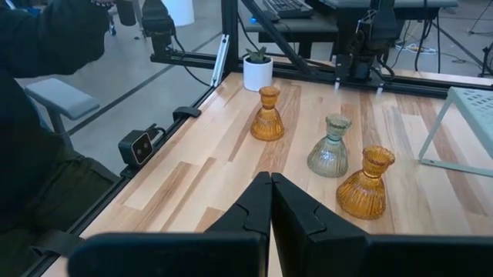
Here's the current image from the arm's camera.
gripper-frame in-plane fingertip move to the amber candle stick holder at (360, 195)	right 142mm, down 132mm
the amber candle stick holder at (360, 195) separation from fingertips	275mm
